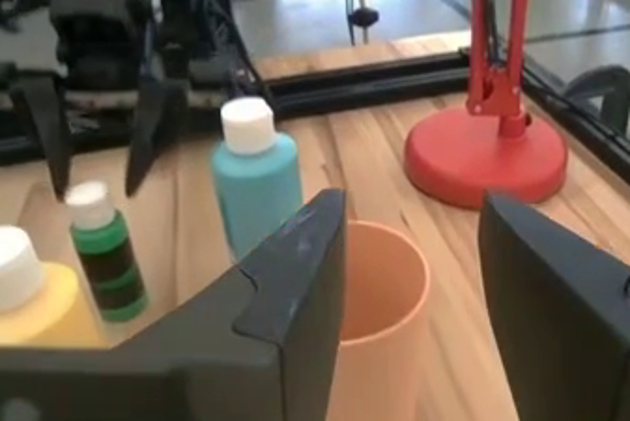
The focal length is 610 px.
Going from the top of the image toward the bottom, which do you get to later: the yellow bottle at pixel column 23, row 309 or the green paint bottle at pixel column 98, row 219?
the yellow bottle
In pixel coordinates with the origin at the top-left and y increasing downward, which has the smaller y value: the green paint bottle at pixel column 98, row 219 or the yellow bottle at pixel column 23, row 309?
the green paint bottle
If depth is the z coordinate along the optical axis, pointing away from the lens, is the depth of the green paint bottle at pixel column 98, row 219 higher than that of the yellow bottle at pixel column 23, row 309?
yes
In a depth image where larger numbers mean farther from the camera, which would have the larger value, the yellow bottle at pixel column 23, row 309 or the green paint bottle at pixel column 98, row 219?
the green paint bottle
